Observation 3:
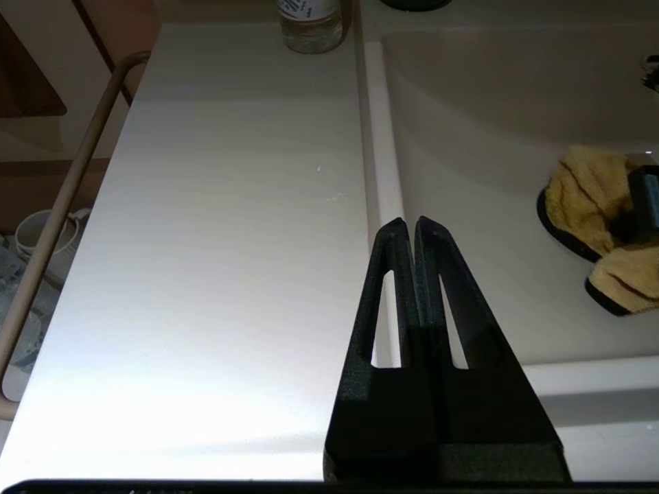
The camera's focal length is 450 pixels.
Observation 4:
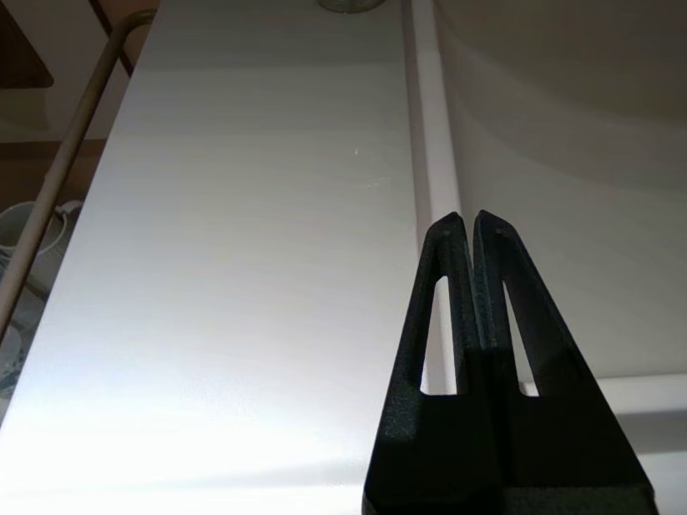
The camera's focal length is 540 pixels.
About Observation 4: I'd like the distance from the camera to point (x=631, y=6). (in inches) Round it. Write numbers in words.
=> Seventeen inches.
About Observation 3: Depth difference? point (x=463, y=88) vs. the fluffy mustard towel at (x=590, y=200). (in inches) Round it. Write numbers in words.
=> Three inches.
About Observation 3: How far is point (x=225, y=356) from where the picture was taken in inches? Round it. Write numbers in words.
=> Fourteen inches.
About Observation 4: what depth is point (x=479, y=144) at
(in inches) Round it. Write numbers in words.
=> Seventeen inches.
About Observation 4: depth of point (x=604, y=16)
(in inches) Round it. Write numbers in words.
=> Eighteen inches.
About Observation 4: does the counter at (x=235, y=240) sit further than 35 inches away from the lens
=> No.
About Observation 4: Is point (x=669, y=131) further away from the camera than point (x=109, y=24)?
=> No.
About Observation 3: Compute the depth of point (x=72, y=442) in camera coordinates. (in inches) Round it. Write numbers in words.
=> Twelve inches.
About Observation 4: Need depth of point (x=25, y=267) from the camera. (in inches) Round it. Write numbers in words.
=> Nineteen inches.
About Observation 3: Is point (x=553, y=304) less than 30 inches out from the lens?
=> Yes.
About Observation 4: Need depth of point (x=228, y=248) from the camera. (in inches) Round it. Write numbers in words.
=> Sixteen inches.
